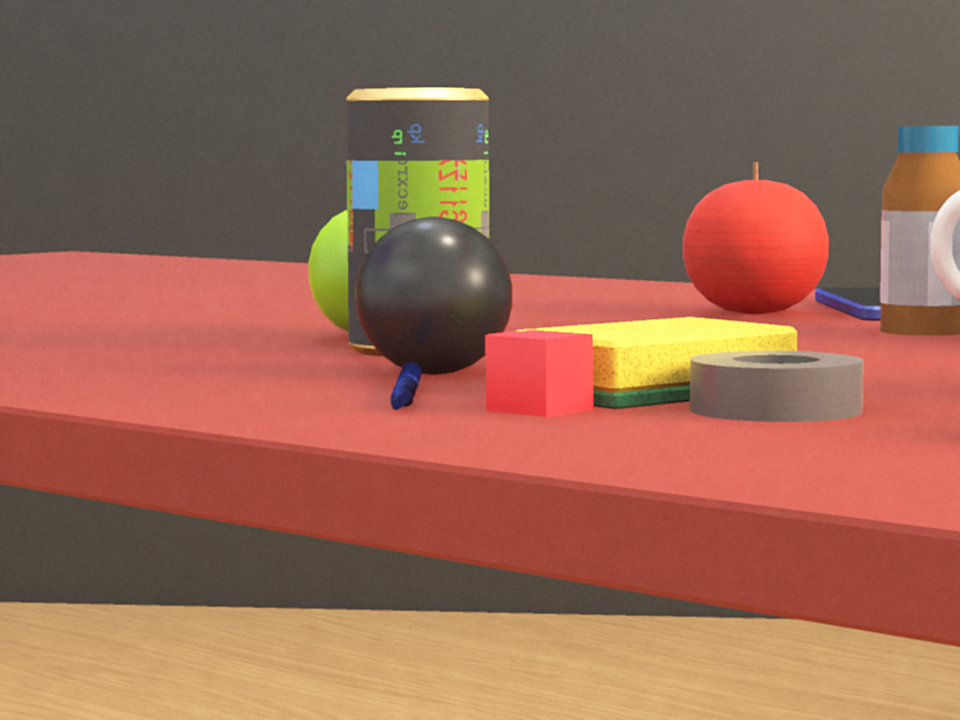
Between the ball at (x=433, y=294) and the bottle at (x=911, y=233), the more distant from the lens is the bottle.
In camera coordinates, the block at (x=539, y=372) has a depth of 774 mm.
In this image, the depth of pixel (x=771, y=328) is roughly 843 mm.
